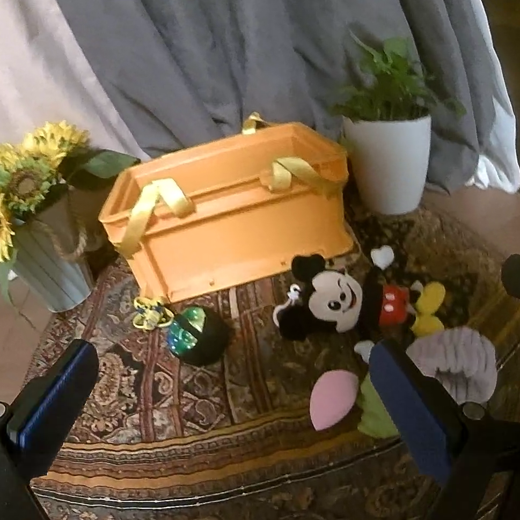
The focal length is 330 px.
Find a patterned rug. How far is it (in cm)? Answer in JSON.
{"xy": [183, 398], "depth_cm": 30.2}
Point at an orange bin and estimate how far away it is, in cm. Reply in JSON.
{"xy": [237, 226], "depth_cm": 38.2}
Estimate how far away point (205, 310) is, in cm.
32.3
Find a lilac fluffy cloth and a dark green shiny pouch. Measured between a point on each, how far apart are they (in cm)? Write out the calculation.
Lilac fluffy cloth: at (460, 360), depth ≈ 20.2 cm
Dark green shiny pouch: at (197, 334), depth ≈ 30.5 cm
Gap across the image ≈ 21.0 cm
Depth gap = 30.5 - 20.2 = 10.3 cm
Straight-line distance = √(gap across the image² + depth gap²) = √(21.0² + 10.3²) = 23.4 cm
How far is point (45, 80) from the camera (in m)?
0.417
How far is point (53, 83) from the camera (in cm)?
42.7
